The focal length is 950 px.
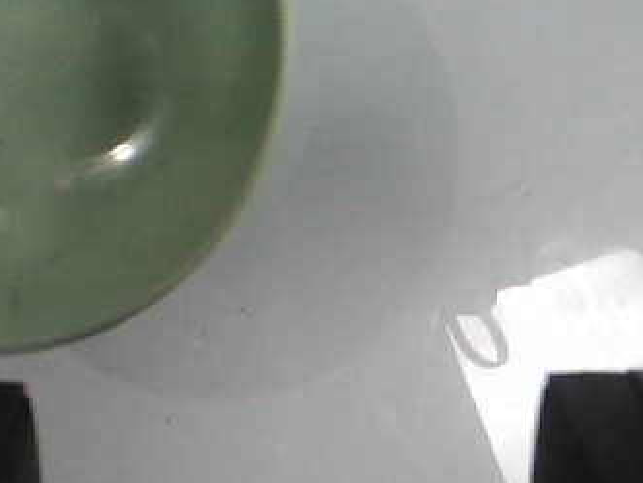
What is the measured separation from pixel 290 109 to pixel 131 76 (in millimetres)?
46

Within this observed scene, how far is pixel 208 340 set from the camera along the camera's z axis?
0.275 metres

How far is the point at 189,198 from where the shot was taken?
0.242m

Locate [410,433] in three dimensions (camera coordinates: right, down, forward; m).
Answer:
(0.025, 0.054, 0.275)

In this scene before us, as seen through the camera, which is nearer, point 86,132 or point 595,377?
point 595,377

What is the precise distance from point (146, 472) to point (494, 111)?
14.3 cm

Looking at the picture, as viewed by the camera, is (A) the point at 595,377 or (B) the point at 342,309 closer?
(A) the point at 595,377

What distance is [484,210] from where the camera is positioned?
0.882 ft

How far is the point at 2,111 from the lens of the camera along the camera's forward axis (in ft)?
0.868

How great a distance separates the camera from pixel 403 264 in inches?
10.67

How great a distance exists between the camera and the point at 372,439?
27.6cm

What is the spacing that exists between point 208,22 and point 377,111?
0.054 m

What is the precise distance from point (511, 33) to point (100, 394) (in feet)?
0.509

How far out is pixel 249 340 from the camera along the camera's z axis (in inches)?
10.80

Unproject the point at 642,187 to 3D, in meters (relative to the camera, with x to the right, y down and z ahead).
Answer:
(0.087, -0.015, 0.267)

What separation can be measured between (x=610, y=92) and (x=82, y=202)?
0.149 m

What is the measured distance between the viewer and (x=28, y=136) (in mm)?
265

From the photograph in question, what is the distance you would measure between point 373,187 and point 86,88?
0.086 m

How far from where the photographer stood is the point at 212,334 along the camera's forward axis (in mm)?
274

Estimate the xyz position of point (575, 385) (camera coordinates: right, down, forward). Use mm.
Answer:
(27, 15, 106)

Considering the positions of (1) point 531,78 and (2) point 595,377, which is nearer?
(2) point 595,377
